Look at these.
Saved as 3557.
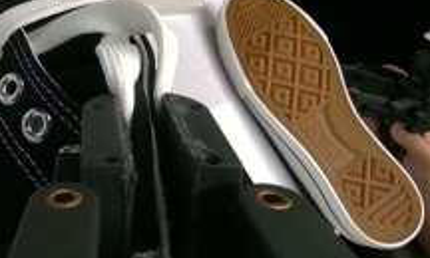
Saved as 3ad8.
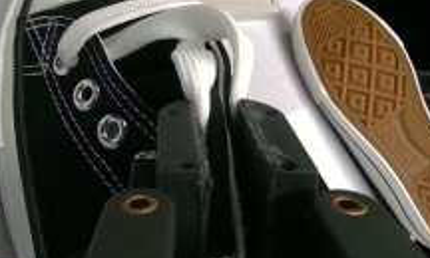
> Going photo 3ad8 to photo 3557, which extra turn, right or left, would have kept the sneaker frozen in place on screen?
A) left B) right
A) left
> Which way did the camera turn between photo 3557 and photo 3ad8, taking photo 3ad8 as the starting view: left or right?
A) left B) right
B) right
